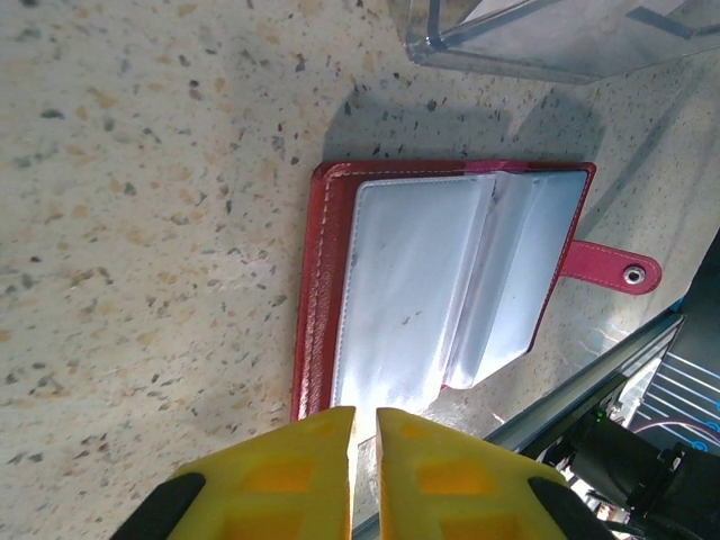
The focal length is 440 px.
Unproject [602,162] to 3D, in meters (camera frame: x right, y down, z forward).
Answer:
(0.123, -0.054, 0.220)

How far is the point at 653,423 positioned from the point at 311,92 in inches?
29.54

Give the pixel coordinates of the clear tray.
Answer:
(540, 45)

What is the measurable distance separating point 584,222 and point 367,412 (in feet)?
0.536

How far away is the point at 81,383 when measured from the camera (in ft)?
0.302

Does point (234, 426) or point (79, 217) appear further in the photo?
point (234, 426)

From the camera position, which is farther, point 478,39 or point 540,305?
point 540,305

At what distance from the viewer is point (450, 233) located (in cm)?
14.0

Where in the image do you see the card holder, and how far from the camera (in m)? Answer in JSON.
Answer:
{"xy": [439, 281], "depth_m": 0.147}

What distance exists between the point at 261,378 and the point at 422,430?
63mm

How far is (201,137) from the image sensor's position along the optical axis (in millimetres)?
88

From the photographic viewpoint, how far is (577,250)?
0.227 metres

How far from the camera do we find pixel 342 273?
0.118 m

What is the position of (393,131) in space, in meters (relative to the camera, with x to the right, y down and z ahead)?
(0.009, -0.038, 0.120)

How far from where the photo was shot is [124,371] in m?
0.098

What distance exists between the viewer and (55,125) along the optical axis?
0.236 ft

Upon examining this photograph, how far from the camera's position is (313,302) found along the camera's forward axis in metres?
0.117

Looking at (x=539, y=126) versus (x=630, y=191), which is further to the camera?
(x=630, y=191)

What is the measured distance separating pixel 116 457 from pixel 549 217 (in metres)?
0.173
